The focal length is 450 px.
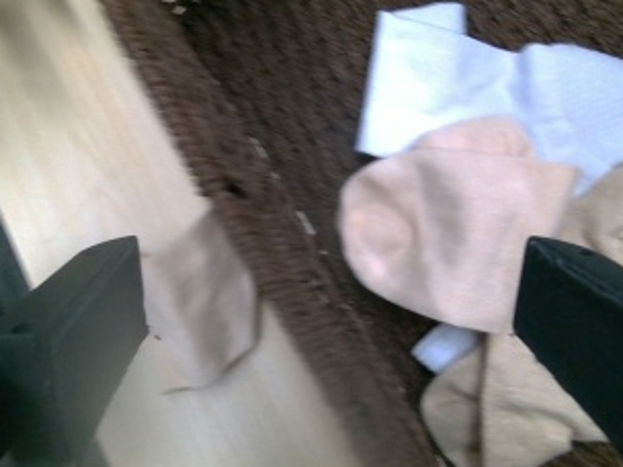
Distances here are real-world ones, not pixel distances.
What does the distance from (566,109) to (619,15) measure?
0.231 ft

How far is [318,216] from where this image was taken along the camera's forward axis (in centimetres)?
25.4

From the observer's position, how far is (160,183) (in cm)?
27.5

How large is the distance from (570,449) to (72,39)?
0.376 m

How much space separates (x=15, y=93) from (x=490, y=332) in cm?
33.6

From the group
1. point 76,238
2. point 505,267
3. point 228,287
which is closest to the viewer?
point 505,267

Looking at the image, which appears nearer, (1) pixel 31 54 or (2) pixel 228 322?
(2) pixel 228 322

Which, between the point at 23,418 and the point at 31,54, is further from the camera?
the point at 31,54

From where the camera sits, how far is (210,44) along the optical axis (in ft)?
0.896

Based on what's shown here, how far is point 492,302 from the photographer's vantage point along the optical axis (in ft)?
0.660

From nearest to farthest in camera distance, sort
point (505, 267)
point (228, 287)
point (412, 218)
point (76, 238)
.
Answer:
point (505, 267), point (412, 218), point (228, 287), point (76, 238)

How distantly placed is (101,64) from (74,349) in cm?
27.9

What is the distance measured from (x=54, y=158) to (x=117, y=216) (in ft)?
0.208

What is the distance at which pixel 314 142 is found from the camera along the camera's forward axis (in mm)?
259

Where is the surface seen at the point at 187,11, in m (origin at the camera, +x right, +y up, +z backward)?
(-0.076, 0.137, -0.267)

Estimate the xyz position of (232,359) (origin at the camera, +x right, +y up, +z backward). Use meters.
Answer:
(-0.046, -0.073, -0.256)

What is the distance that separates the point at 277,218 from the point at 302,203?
0.058m

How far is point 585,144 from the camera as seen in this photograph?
8.69 inches

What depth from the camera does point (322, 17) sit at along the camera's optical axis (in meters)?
0.266

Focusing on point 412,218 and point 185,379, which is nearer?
point 412,218

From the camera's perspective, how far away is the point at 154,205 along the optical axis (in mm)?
274

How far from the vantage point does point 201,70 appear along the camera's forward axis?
22.5 cm

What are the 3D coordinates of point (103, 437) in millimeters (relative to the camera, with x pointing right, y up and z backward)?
(-126, -124, -264)
